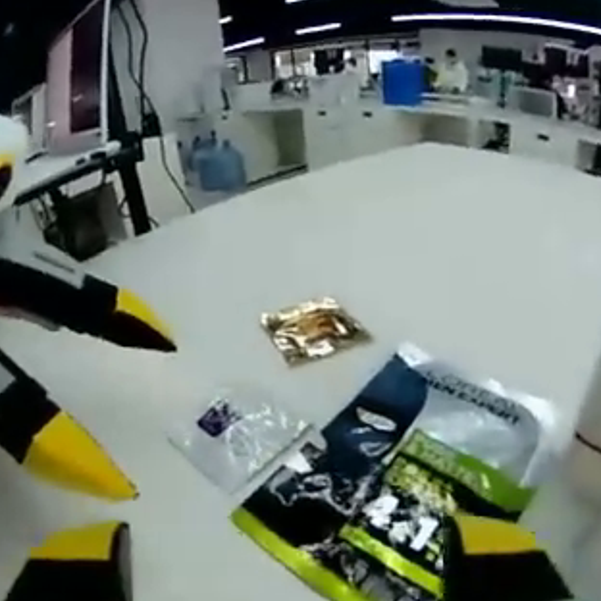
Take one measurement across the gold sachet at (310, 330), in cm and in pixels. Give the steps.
Real size ≈ 6.5 cm
Edge pixels: (271, 341), (355, 318)
Size in the image = √((355 - 271)² + (341 - 318)²) = 87 px
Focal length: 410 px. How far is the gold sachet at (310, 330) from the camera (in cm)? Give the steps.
Distance from the camera = focal length × real size / size in the image = 410 × 6.5 / 87 = 30.6 cm
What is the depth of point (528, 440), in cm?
18.3
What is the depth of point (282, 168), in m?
3.625
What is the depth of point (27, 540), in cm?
16.6
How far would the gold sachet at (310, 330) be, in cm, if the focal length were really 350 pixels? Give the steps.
Distance from the camera = focal length × real size / size in the image = 350 × 6.5 / 87 = 26.1 cm
